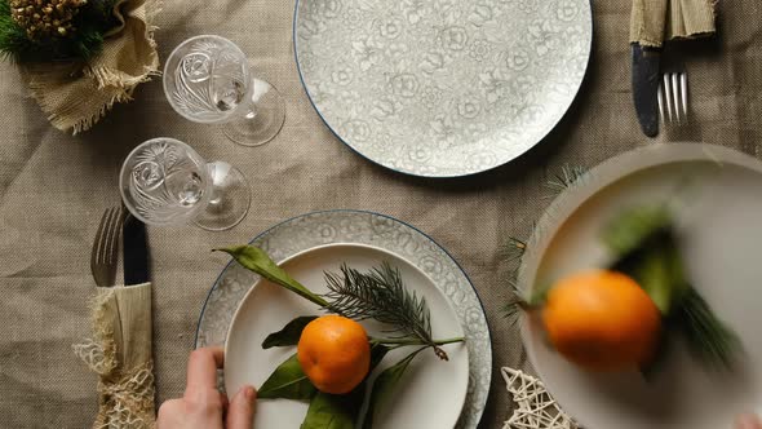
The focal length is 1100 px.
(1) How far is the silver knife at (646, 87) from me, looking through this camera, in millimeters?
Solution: Roughly 978mm.
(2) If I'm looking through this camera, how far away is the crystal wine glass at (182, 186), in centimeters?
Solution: Roughly 99.9cm.
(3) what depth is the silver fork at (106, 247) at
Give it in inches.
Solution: Roughly 39.9in.
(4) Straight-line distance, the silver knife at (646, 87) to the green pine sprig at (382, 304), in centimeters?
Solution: Roughly 30.3cm.
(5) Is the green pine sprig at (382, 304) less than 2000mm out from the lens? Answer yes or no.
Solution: Yes.
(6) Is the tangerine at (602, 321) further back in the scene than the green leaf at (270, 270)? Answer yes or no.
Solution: No.
